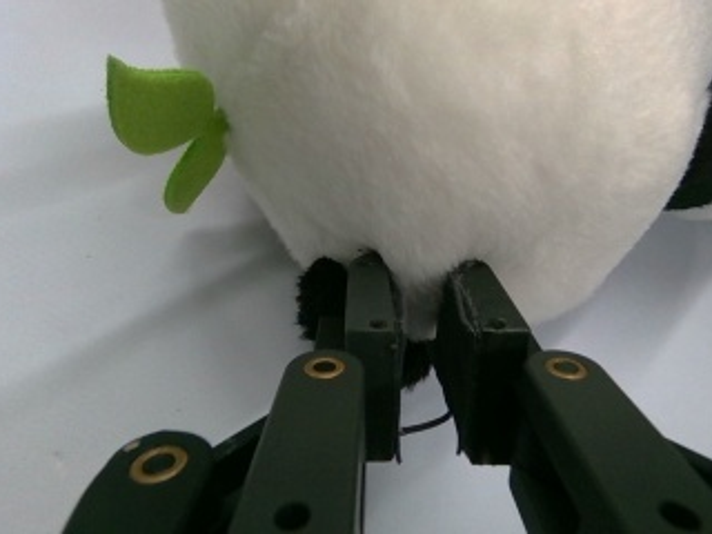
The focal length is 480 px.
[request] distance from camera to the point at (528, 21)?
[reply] Roughly 98mm.
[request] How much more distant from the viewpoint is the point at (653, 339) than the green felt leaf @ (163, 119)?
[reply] Roughly 99mm.
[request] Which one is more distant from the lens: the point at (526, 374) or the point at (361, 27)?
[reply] The point at (361, 27).
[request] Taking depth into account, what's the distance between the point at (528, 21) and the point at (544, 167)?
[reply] Roughly 31mm.
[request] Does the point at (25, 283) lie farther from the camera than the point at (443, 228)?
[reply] Yes.
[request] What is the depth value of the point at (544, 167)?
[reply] Roughly 110mm.
